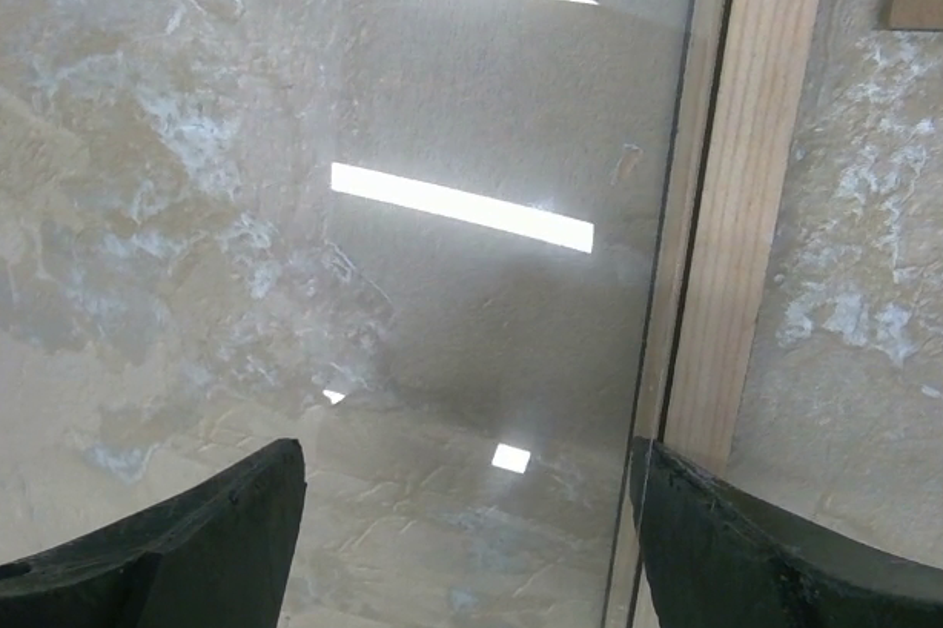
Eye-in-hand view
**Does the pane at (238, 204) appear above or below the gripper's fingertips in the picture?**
In the picture, the pane at (238, 204) is above the gripper's fingertips.

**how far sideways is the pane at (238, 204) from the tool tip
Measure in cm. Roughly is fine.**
Just about 6 centimetres to the left.

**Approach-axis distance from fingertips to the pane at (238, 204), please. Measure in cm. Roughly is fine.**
Roughly 6 centimetres ahead of the tips.

